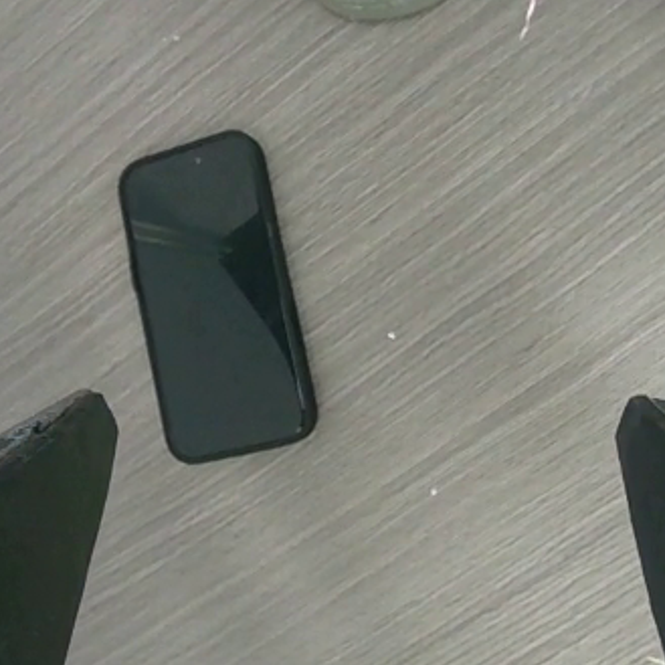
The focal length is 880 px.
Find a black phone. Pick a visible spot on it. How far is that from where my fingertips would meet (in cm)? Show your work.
Where the fingertips would meet: pixel (377, 411), depth: about 14.9 cm
Black phone: pixel (221, 320), depth: about 41.2 cm
Forward = object depth - fingertip depth = 41.2 - 14.9 = 26.3 cm
Right of the fingertips: about -7.9 cm
Down from the fingertips: about -1.0 cm
Total distance = sqrt(forward^2 + right^2 + down^2) = sqrt(26.3^2 + (-7.9)^2 + (-1.0)^2) = 27.5 cm
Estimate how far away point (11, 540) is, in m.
0.105
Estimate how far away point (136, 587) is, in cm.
42.5
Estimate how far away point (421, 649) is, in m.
0.391
